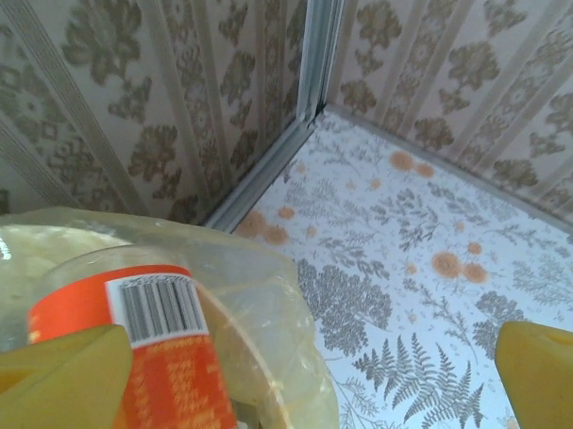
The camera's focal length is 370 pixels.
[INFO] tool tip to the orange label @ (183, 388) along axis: 0.8 centimeters.
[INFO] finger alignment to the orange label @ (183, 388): Left 4.0 centimeters and down 2.9 centimeters.
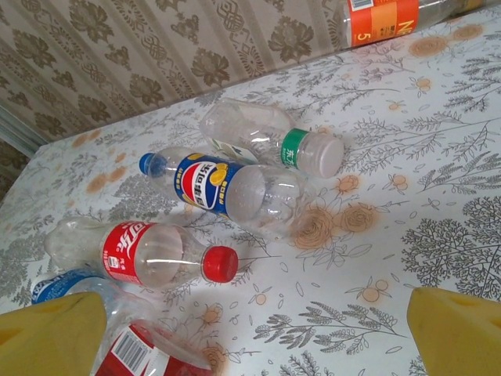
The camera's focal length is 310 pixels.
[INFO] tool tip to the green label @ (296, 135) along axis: 21.4 centimeters.
